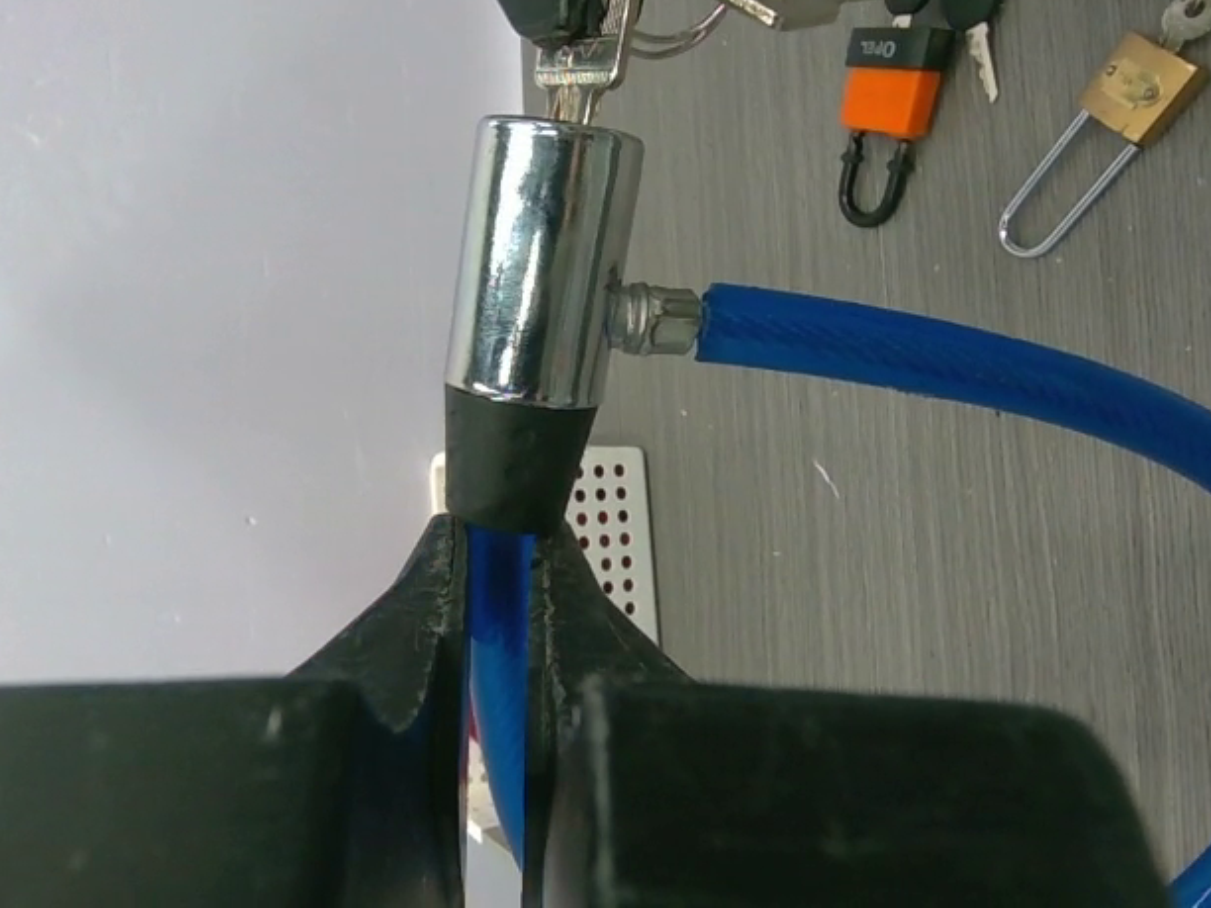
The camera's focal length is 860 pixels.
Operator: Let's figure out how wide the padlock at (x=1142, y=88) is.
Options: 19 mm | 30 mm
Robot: 30 mm
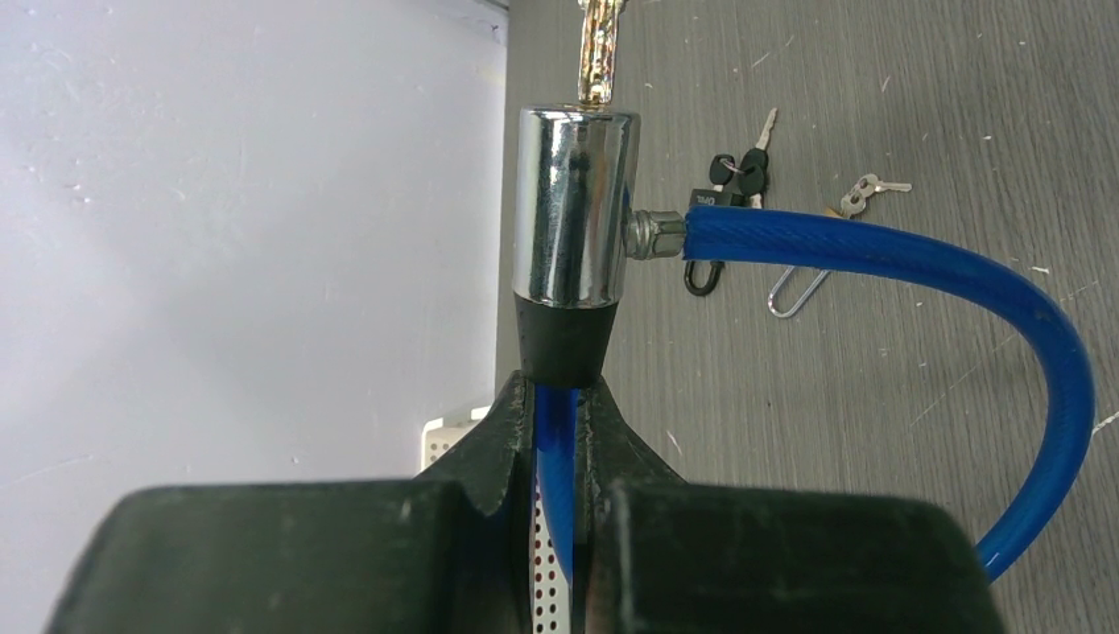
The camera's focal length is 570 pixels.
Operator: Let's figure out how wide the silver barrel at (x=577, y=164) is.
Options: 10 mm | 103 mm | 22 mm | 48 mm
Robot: 22 mm
